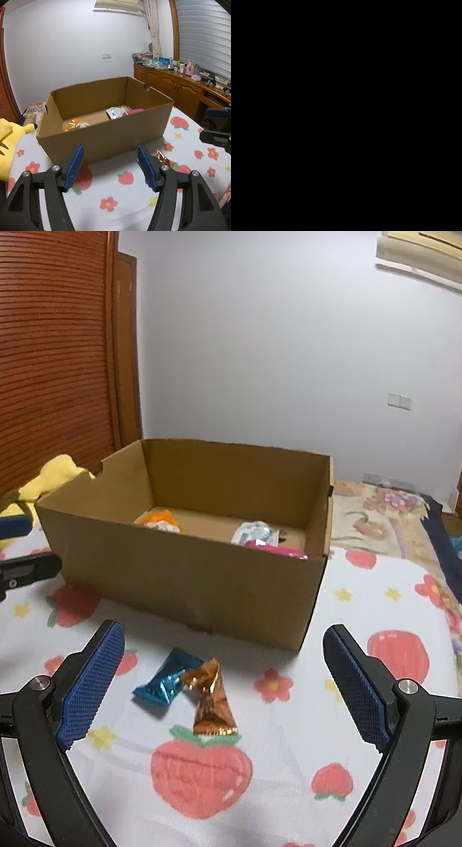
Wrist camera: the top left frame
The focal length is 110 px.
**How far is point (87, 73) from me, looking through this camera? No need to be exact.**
188 centimeters.

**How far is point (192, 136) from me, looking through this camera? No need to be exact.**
30 centimeters.

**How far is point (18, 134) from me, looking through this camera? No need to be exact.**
44 centimeters.

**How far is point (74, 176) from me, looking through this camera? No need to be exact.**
7 centimeters.

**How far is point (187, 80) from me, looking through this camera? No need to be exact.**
109 centimeters.

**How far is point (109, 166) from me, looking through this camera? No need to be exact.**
24 centimeters.

